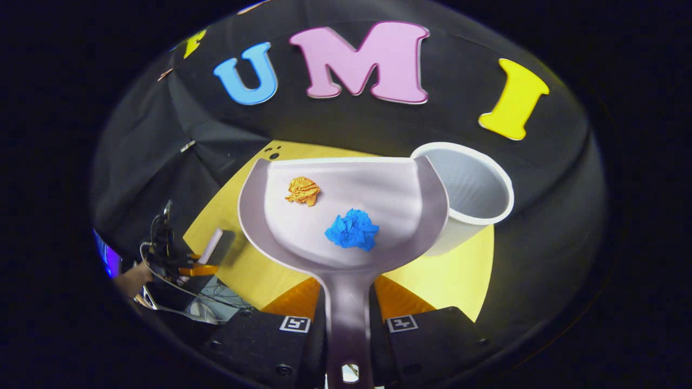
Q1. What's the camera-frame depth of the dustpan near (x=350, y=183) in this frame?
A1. 182 millimetres

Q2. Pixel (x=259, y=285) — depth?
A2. 230 millimetres

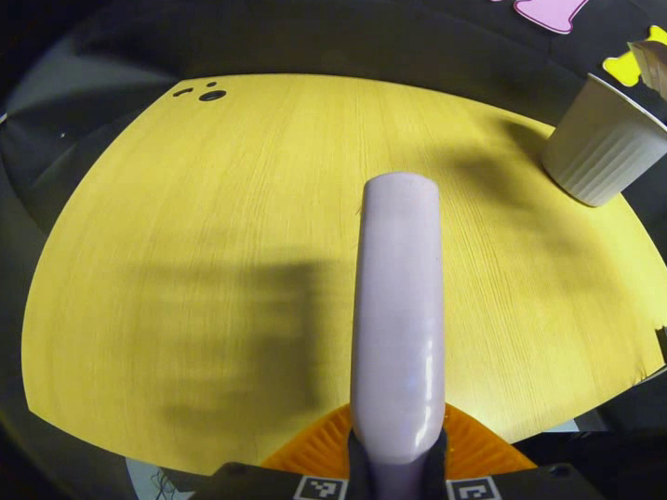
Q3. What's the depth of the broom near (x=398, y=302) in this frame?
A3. 103 millimetres

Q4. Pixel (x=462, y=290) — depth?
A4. 276 millimetres

